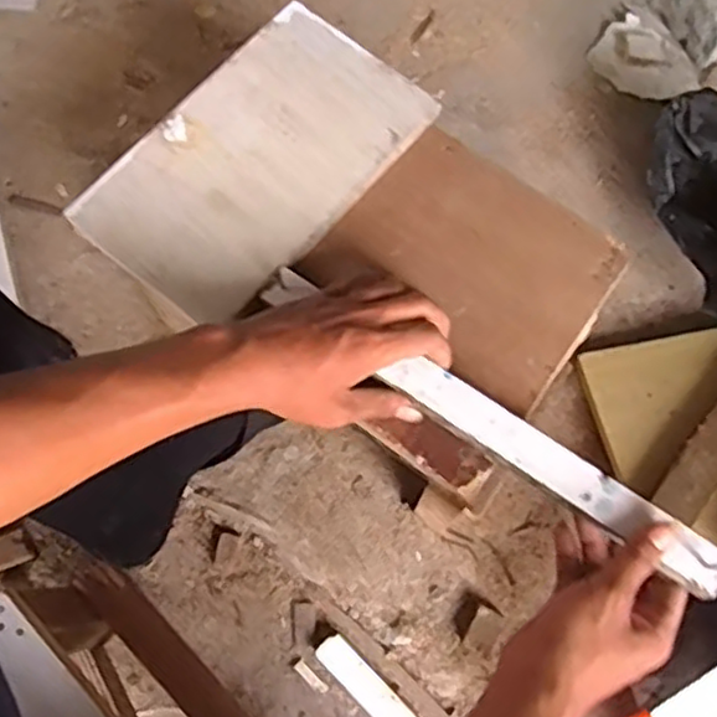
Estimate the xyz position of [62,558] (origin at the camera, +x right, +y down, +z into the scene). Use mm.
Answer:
(-292, 197, 785)

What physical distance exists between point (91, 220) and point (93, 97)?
1.174ft

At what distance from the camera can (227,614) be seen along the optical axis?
0.75 m

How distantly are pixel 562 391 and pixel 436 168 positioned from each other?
0.27 metres

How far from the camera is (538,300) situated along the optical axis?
0.56 meters

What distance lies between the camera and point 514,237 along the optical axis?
1.924 feet

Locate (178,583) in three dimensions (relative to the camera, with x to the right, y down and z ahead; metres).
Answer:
(-0.171, 0.214, 0.755)

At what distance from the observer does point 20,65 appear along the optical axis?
88.1cm

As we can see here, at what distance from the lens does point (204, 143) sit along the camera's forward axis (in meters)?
0.58

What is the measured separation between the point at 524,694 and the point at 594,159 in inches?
23.45

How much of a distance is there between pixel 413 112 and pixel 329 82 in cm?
6.9

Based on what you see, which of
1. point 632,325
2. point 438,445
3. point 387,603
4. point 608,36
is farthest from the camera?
point 608,36

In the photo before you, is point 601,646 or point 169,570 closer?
point 601,646

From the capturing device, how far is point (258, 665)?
2.407 feet

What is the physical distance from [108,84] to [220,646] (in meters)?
0.60

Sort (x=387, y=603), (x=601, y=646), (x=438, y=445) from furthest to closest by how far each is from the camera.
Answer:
(x=387, y=603)
(x=438, y=445)
(x=601, y=646)

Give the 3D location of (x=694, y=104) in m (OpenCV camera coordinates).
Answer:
(0.311, -0.235, 0.731)

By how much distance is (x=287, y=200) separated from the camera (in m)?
0.57

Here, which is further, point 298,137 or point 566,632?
point 298,137

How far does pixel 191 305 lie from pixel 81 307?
0.963 feet

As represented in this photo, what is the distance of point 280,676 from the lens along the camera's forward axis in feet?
2.39

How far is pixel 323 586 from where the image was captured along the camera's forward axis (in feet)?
2.41

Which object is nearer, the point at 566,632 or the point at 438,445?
the point at 566,632
